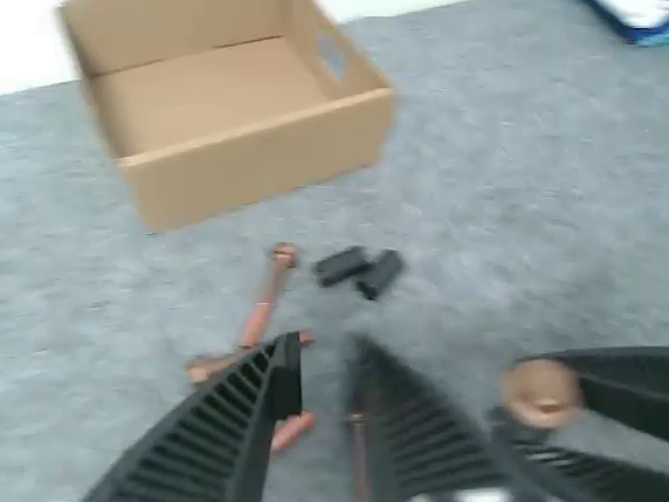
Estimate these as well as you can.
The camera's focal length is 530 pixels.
What's the camera's distance to point (x=573, y=259) in cm? Approximately 37.9 centimeters
Quick one: depth of point (x=650, y=29) in cm? Approximately 53.8 centimeters
depth of point (x=578, y=162)
Use cm. Approximately 44.0 centimeters
What is the depth value of point (x=213, y=256) in cm? Approximately 35.5 centimeters
closer one? point (x=110, y=180) / point (x=601, y=403) Point (x=601, y=403)
I'd like the distance from the camera to point (x=1, y=2). Use cm. Approximately 38.4 centimeters
Please give distance of point (x=578, y=162) from point (x=213, y=256). Use cm. Approximately 30.5 centimeters
